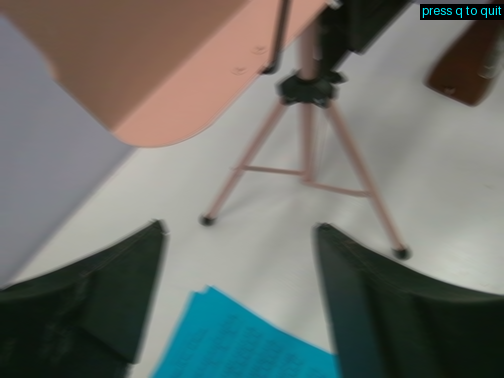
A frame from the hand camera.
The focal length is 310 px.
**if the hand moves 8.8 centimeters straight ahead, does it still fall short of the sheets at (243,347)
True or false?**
false

